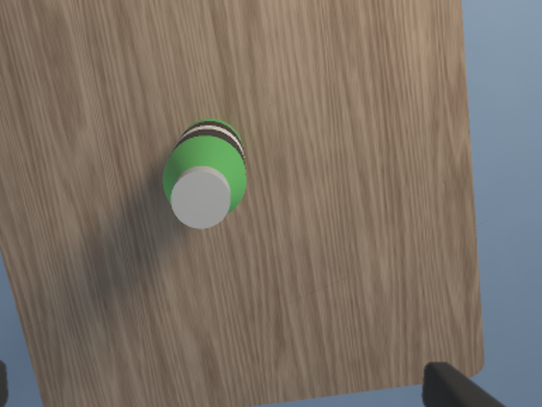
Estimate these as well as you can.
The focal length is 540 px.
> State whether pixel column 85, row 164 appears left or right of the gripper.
Left, no doubt.
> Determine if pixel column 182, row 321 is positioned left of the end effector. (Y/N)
Y.
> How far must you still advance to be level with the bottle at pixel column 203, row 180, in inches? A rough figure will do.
6 inches or so.
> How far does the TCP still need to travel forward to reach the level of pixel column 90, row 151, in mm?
Pixel column 90, row 151 is 290 millimetres ahead.
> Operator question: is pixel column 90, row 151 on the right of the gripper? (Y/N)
N.
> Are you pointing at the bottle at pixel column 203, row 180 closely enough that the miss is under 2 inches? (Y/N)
Y.
